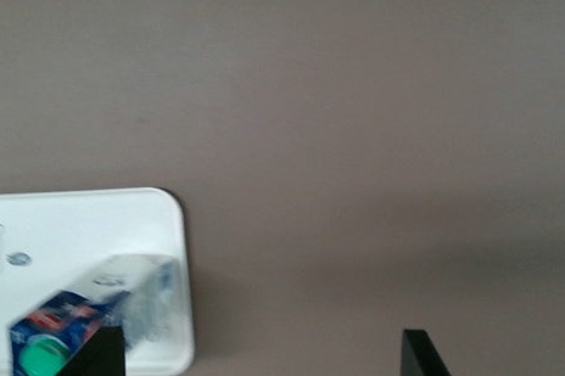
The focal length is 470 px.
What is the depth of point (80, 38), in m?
0.522
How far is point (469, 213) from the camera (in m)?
0.513
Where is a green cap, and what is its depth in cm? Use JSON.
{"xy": [45, 355], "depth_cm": 34.8}
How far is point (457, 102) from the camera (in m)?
0.502
